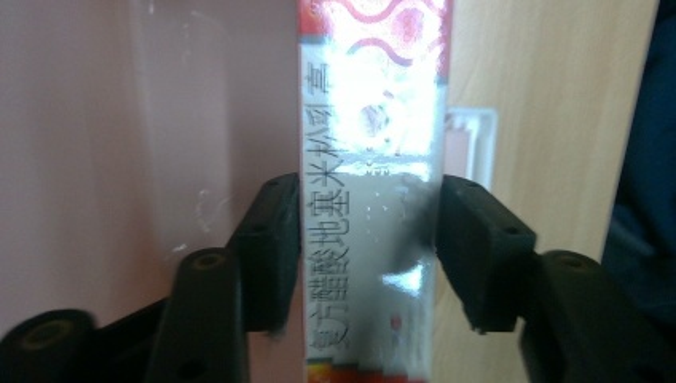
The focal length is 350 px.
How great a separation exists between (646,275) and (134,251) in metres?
0.398

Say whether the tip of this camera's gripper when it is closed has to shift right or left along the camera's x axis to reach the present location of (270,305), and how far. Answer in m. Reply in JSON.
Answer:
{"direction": "left", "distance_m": 0.025}

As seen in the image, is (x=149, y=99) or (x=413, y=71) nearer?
(x=413, y=71)

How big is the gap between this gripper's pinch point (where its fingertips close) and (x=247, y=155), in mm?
136

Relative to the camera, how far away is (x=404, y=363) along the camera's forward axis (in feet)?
0.331

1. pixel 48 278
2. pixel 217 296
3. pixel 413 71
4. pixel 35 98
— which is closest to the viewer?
pixel 217 296

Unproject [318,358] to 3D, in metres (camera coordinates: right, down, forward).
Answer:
(-0.005, 0.049, 0.100)

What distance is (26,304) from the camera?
0.802 ft

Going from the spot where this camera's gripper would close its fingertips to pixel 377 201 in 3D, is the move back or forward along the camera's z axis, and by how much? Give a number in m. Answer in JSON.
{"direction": "back", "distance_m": 0.020}

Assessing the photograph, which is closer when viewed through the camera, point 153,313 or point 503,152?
point 153,313

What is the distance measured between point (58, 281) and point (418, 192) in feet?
0.893

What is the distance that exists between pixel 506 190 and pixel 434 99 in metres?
0.181

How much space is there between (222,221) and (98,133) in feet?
0.313

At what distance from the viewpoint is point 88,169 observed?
224 mm

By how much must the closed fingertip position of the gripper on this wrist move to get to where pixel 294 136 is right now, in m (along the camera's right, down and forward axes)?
(-0.038, -0.042, 0.112)

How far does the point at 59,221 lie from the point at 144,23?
0.143 metres

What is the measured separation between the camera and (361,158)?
0.091 metres

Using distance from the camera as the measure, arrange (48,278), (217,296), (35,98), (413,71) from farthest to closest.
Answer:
(48,278), (35,98), (413,71), (217,296)

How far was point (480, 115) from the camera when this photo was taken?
228mm

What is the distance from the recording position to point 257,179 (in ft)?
0.754

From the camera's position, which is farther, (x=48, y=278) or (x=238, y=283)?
(x=48, y=278)

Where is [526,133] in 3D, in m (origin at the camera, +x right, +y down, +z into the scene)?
(0.129, -0.039, 0.233)

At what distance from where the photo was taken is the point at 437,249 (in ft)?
0.318

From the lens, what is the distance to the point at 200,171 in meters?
0.227

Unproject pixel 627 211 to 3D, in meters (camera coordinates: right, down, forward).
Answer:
(0.236, 0.017, 0.277)

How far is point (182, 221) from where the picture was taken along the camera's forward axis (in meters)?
0.234

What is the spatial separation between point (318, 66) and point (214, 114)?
0.503 feet
